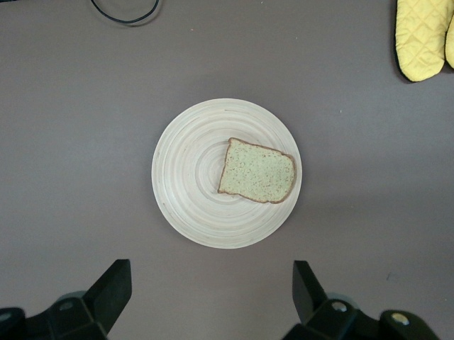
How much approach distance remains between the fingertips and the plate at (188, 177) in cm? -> 41.6 cm.
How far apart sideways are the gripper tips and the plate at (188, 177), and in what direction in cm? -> 7.6 cm left.
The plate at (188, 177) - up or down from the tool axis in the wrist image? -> Up.
